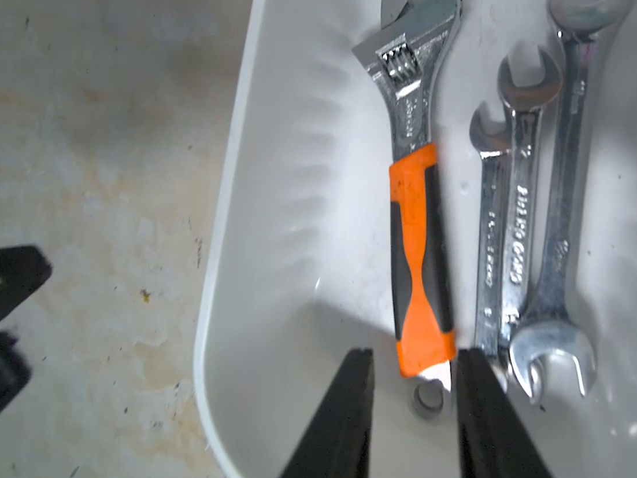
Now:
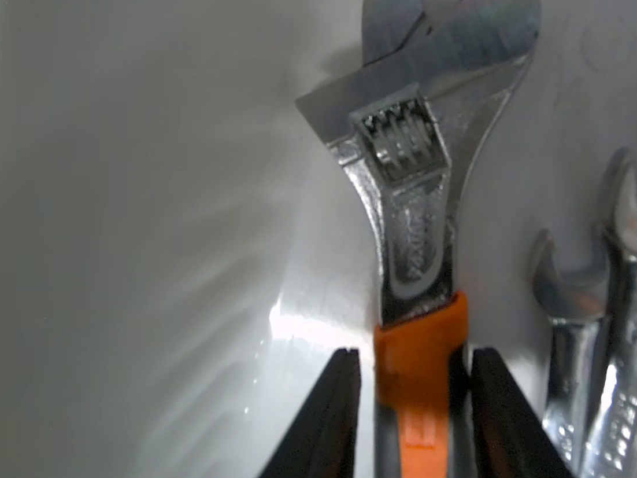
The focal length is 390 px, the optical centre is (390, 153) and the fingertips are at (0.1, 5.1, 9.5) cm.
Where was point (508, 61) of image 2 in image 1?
[447, 19]
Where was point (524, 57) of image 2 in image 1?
[452, 16]
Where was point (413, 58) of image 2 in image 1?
[403, 23]
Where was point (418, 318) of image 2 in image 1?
[410, 154]
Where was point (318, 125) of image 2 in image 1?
[361, 59]
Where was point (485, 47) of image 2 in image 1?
[437, 14]
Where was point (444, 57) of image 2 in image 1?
[418, 21]
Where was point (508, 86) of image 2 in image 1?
[448, 31]
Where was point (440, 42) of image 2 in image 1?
[416, 14]
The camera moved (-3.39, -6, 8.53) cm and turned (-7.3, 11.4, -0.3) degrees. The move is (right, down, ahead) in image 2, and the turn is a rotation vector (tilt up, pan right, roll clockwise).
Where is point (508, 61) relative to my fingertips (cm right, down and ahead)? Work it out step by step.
Match in image 1: (447, 19)
Lens distortion: small
Without the rotation = (447, 19) rotated by (7.3, -11.4, 0.3) degrees = (371, -38)
Parallax in x = 371 - 508 = -137 px
Pixels from centre = 371 - 390 = -19 px
Depth = (focal length × move right - pixels from centre × move ahead) / parallax = (390 × (-3.39) - (-19) × 8.53) / (-137) = (-1322.1 - (-162.07)) / (-137) = -1160.03 / (-137) = 8.5 cm
Right of the camera = (x - centre x) × depth / focal length = (508 - 390) × 8.5 / 390 = 2.6 cm
Down from the camera = (y - centre y) × depth / focal length = (61 - 153) × 8.5 / 390 = -2.0 cm
From the fingertips = (right, down, depth) - fingertips = (2.6, -2.0, 8.5) - (0.1, 5.1, 9.5) = (2.5, -7.1, -1.0) cm
Between the fingers? no
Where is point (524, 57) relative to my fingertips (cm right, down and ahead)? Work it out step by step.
Match in image 1: (452, 16)
Lens distortion: small
Without the rotation = (452, 16) rotated by (7.3, -11.4, 0.3) degrees = (376, -41)
Parallax in x = 376 - 524 = -148 px
Pixels from centre = 376 - 390 = -14 px
Depth = (focal length × move right - pixels from centre × move ahead) / parallax = (390 × (-3.39) - (-14) × 8.53) / (-148) = (-1322.1 - (-119.42)) / (-148) = -1202.68 / (-148) = 8.1 cm
Right of the camera = (x - centre x) × depth / focal length = (524 - 390) × 8.1 / 390 = 2.8 cm
Down from the camera = (y - centre y) × depth / focal length = (57 - 153) × 8.1 / 390 = -2.0 cm
From the fingertips = (right, down, depth) - fingertips = (2.8, -2.0, 8.1) - (0.1, 5.1, 9.5) = (2.7, -7.1, -1.4) cm
Between the fingers? no
